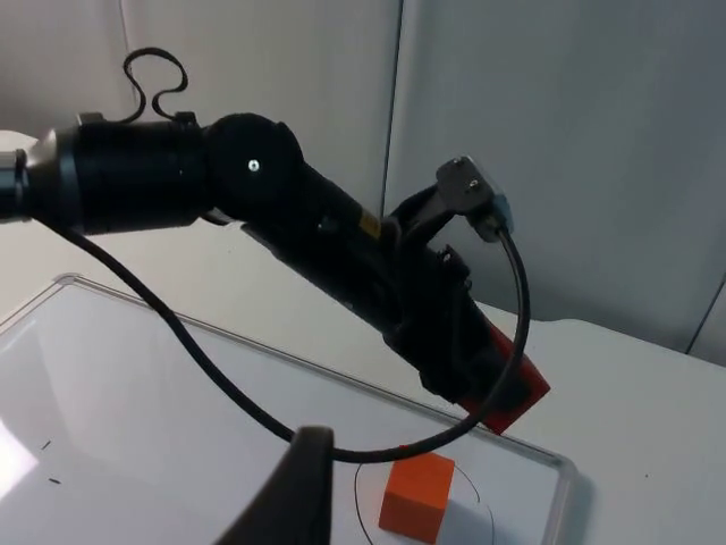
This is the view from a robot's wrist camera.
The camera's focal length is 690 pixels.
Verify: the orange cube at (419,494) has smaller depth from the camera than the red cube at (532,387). No.
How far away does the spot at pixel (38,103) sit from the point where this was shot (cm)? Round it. 109 centimetres.
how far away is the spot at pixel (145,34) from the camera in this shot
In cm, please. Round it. 91 centimetres.
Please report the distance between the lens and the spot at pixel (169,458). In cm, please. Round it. 62 centimetres.
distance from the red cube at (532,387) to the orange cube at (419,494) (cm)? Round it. 14 centimetres.
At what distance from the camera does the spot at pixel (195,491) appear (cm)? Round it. 59 centimetres.
